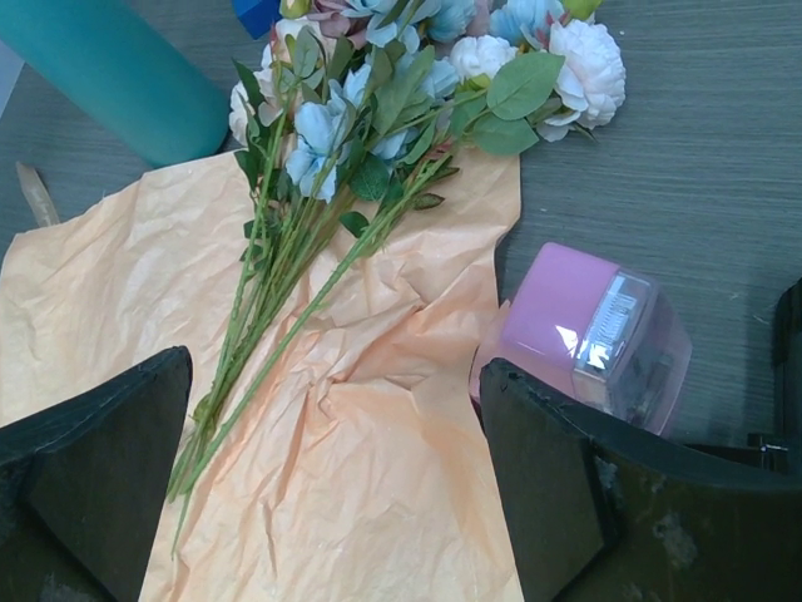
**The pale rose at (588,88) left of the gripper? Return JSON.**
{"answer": false}

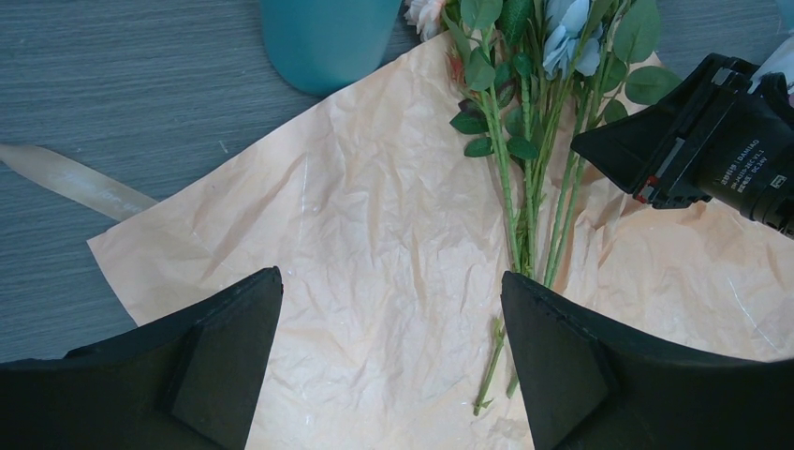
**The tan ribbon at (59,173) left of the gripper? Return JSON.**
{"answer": true}

